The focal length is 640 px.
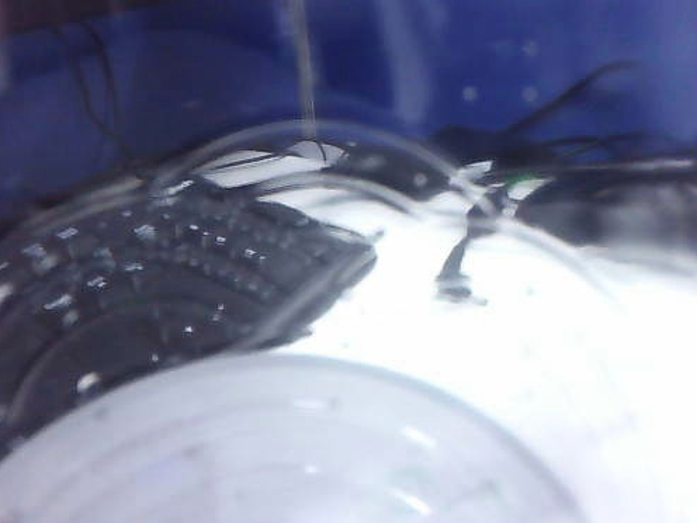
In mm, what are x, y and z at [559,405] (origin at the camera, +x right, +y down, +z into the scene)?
(80, 55, 241)

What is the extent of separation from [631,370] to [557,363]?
0.094 feet

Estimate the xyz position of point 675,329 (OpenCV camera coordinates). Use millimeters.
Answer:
(141, 29, 273)

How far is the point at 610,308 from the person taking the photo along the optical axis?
28.9 cm

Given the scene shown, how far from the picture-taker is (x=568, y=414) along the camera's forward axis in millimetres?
237

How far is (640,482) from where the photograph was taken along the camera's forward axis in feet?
0.685

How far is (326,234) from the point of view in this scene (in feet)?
1.095

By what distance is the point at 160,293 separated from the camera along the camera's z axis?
0.937 feet

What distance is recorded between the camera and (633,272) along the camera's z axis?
12.30 inches

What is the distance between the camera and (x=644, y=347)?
0.869 feet

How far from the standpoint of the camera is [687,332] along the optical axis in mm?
270

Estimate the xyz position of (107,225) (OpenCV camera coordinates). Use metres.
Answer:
(-0.123, -0.018, 0.330)

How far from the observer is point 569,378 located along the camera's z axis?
0.830 ft
